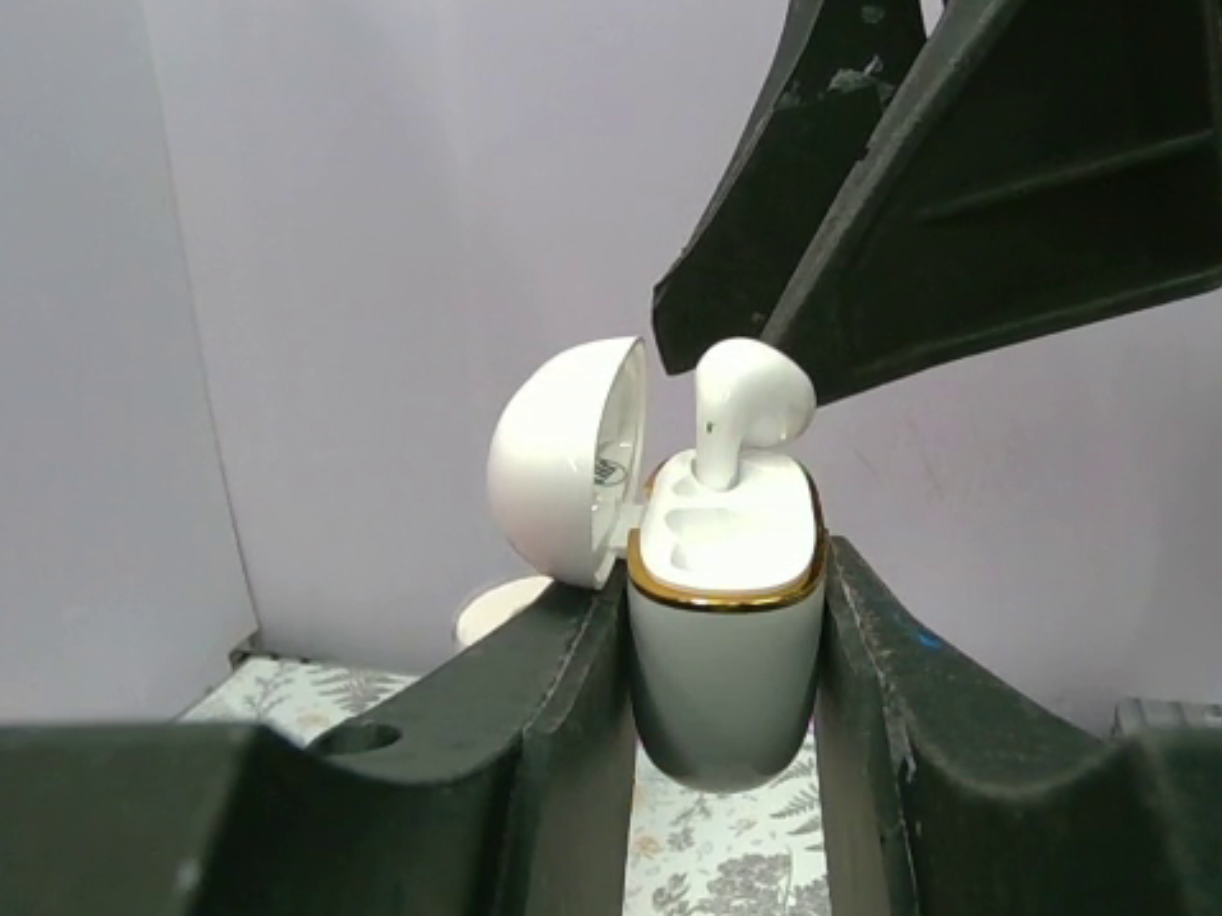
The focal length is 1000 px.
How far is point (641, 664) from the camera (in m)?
0.11
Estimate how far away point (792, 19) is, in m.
0.21
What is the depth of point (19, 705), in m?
0.67
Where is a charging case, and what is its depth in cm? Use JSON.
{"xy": [725, 562], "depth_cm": 11.2}
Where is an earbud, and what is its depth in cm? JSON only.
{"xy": [753, 394], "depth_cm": 13.6}
